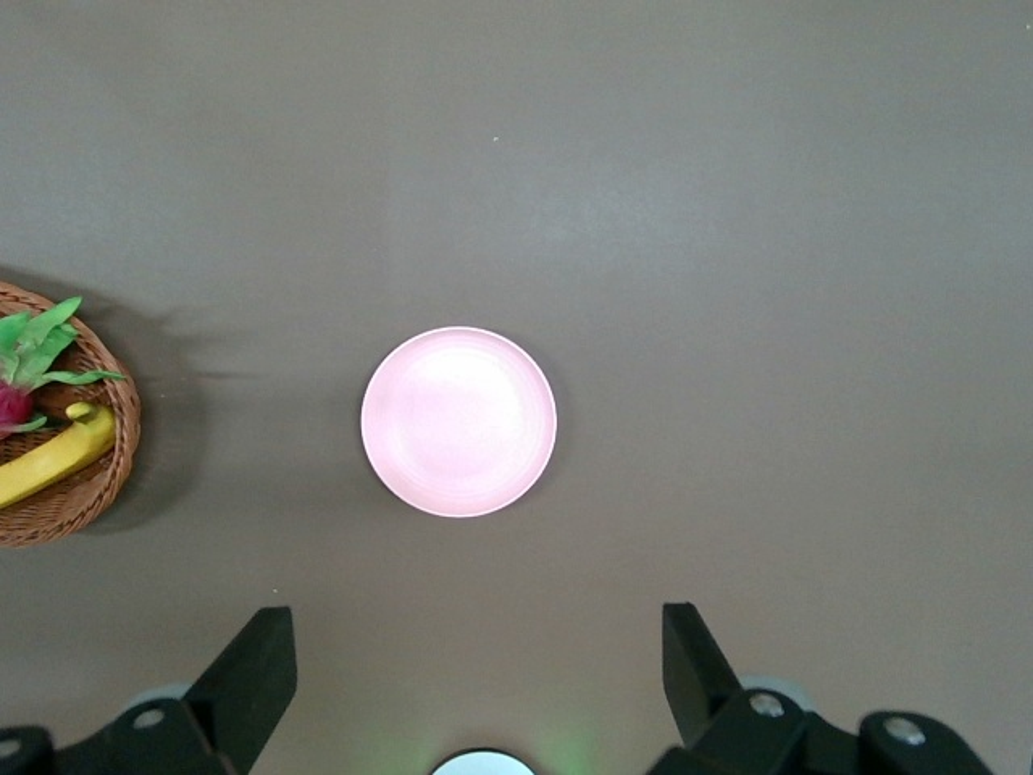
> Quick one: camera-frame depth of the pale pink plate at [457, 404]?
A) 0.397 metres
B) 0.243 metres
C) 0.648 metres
C) 0.648 metres
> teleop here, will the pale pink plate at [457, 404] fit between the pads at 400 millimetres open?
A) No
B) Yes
B) Yes
